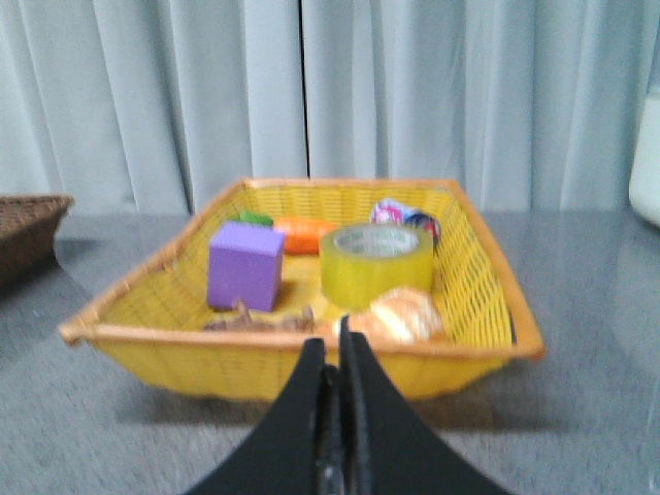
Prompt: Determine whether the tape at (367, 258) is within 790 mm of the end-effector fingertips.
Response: Yes.

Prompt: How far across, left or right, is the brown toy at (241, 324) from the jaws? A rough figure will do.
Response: Close to 67 mm left.

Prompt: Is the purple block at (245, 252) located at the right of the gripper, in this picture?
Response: No.

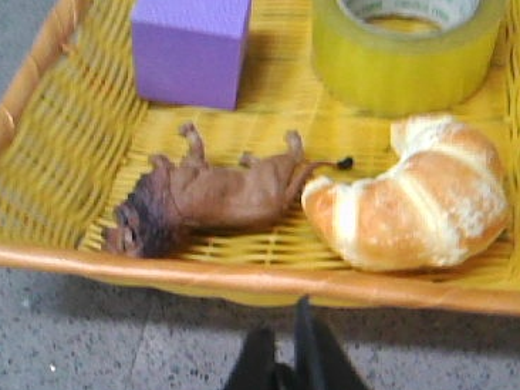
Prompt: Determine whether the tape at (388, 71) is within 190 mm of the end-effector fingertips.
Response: No.

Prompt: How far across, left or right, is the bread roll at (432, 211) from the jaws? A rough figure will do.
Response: Close to 63 mm right.

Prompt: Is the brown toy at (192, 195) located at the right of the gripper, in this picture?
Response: No.

